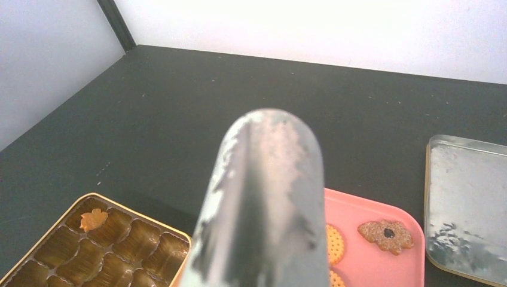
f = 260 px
Query: Would cropping away the left half of this picture keep the cookie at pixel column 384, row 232 in view?
Result: yes
Query: A crop window starts centred on the image; to bring it closer to the cookie, should it slide left or right?
Result: right
Query: Pushing it away from the image centre, which direction does the tray at pixel column 368, row 267 go: right or left?
Result: right
